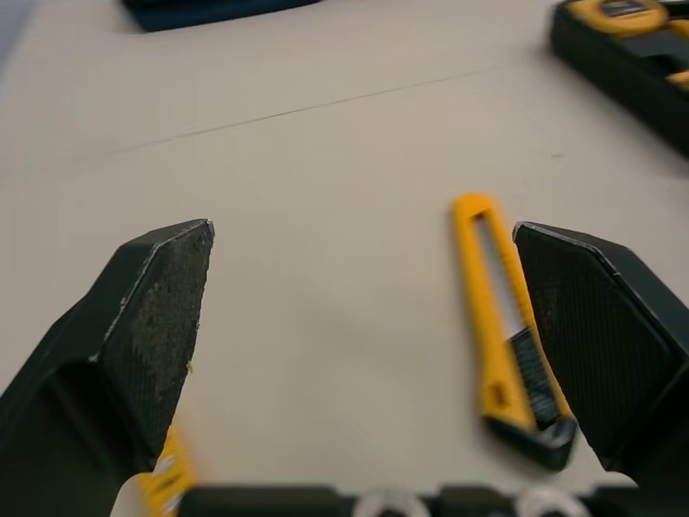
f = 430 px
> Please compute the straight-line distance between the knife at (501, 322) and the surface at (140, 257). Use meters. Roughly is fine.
0.17 meters
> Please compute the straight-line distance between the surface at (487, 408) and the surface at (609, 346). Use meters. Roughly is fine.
0.12 meters
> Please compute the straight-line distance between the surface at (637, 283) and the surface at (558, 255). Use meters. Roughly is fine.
0.02 meters
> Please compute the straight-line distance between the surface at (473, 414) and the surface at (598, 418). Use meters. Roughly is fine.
0.12 meters
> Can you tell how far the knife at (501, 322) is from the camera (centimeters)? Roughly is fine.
20 centimeters
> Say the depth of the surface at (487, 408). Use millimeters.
171 millimeters
